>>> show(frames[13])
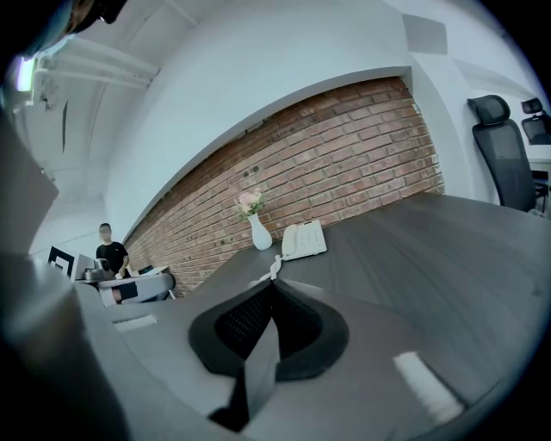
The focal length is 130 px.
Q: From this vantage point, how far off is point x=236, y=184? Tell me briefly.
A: Approximately 81.9 centimetres.
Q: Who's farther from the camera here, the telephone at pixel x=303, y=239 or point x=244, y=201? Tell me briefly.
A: Point x=244, y=201 is more distant.
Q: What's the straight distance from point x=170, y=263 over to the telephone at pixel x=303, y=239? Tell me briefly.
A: That's roughly 168.4 centimetres.
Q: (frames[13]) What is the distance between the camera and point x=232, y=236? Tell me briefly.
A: Maybe 91.7 centimetres.
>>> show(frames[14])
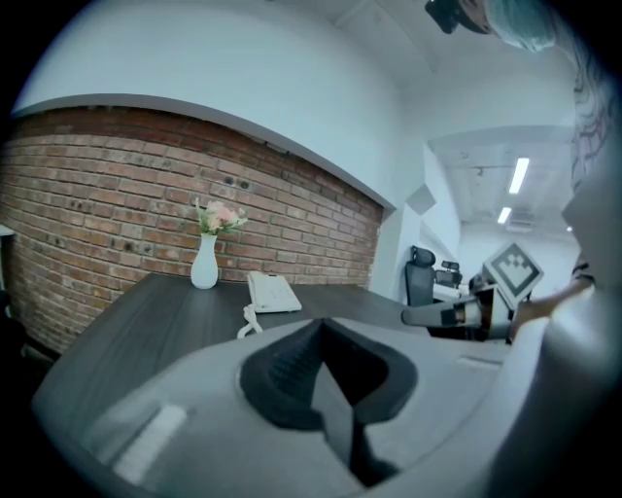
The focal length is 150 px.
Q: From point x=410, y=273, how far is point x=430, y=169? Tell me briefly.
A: It comes to 94.6 centimetres.
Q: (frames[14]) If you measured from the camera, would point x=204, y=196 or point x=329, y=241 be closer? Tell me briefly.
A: Point x=204, y=196, I think.
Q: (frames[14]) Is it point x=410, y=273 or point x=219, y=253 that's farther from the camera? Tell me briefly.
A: Point x=410, y=273 is the farther one.
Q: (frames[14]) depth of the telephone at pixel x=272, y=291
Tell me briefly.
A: 53.4 centimetres, roughly.
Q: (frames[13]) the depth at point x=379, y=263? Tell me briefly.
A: I'd estimate 27.8 centimetres.
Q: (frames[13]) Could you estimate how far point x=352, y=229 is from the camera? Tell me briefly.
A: Point x=352, y=229 sits about 52.4 centimetres away.
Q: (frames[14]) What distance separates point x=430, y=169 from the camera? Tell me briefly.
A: About 101.5 centimetres.
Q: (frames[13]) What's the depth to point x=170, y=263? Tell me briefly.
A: Looks like 131.5 centimetres.
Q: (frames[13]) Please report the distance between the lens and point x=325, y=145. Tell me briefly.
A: It's roughly 62.0 centimetres from the lens.
